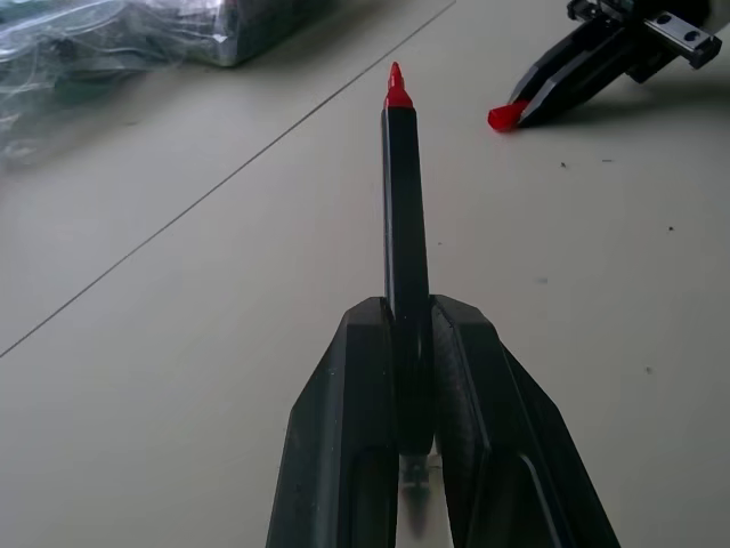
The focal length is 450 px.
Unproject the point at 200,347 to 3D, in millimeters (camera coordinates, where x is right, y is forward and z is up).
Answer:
(-66, 180, -29)

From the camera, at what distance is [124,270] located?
216 mm

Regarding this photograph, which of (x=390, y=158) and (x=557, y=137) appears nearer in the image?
(x=390, y=158)

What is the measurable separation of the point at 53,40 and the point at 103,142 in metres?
0.086

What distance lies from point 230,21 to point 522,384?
1.140ft

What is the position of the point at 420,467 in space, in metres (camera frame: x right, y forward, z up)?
(0.011, 0.089, -0.038)

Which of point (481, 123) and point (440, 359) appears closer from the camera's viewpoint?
point (440, 359)

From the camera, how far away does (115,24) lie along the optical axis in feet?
1.098

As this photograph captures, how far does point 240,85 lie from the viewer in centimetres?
33.1

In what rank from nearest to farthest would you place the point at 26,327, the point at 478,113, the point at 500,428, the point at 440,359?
the point at 500,428 < the point at 440,359 < the point at 26,327 < the point at 478,113

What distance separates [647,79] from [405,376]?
25.2cm

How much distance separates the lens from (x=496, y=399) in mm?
64

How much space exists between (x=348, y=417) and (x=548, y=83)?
23.9 cm

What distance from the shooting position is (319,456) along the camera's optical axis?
0.060m

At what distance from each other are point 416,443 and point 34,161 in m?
0.335

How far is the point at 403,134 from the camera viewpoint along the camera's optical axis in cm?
11.0

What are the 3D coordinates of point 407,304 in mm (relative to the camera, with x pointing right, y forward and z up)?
(9, 91, -6)

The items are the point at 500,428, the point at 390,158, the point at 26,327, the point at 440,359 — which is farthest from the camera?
the point at 26,327

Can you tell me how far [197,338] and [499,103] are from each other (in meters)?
0.212

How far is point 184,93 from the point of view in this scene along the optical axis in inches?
13.21

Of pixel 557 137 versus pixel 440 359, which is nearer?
pixel 440 359

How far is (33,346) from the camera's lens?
193 mm

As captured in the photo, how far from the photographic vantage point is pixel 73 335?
7.66 inches
